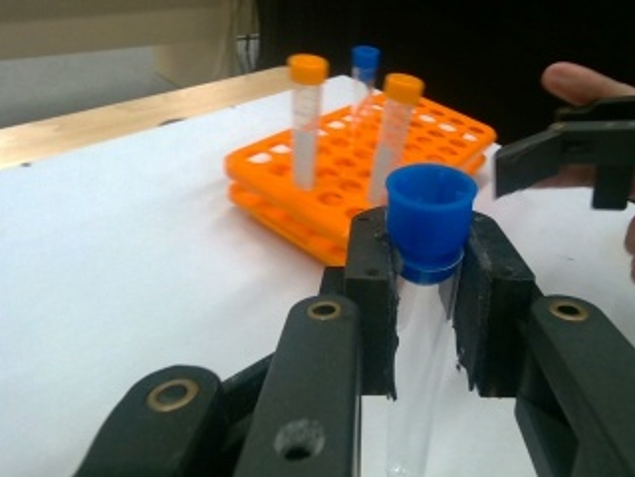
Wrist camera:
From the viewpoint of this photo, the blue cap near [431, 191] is 0.097 m away.
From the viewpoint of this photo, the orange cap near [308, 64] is 0.239 m away.
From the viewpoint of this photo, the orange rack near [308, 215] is 0.274 m away.
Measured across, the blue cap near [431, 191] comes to 0.017 m.
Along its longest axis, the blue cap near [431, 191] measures 0.026 m.
